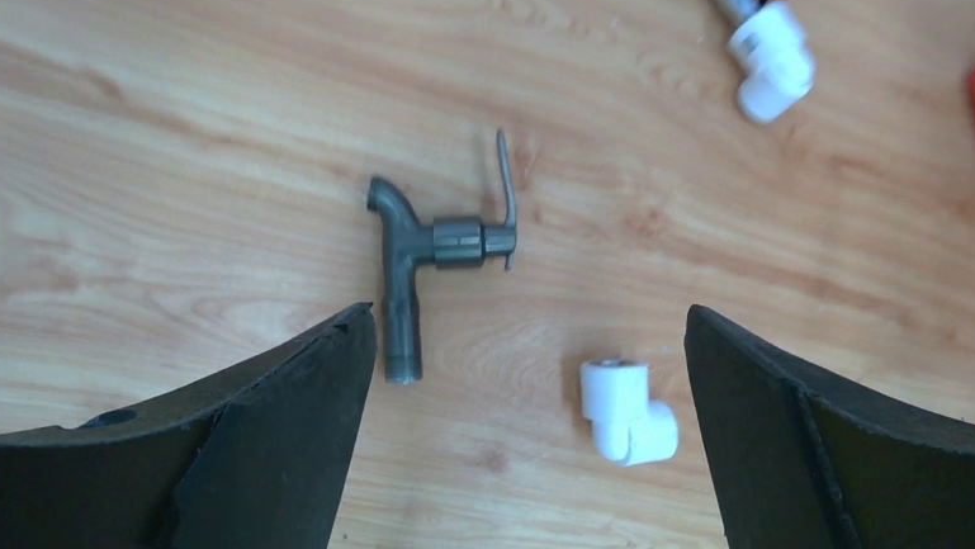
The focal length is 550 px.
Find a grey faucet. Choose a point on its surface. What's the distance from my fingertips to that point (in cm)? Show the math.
Where the fingertips would meet: at (529, 314), depth ~ 14.9 cm
Grey faucet: at (419, 258), depth ~ 28.2 cm
Ahead = object depth - fingertip depth = 28.2 - 14.9 = 13.3 cm
Right of the fingertips ~ -5.8 cm
Down from the fingertips ~ -1.3 cm
Straight-line distance = sqrt(ahead**2 + right**2 + down**2) = sqrt(13.3**2 + (-5.8)**2 + (-1.3)**2) = 14.6 cm
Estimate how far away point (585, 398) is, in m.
0.305
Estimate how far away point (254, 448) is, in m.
0.084
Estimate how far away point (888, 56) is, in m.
0.427
